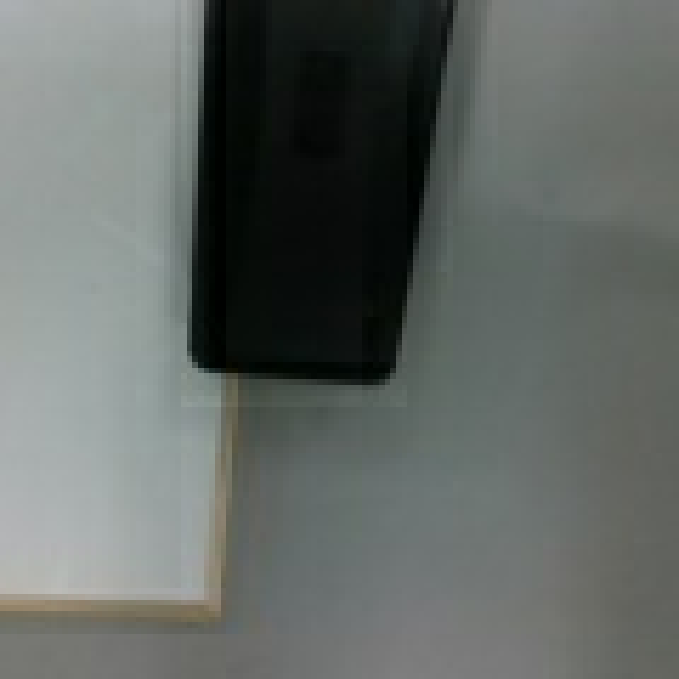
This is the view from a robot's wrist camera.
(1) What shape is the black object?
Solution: Long and tapered, with rounded corners
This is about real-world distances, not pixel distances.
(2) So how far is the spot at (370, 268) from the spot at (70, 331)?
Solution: 85mm
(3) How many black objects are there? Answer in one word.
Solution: One
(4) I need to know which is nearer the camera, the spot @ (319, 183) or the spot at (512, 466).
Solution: The spot @ (319, 183)
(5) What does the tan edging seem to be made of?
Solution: Wood or wood-like material
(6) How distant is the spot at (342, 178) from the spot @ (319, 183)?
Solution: 5mm
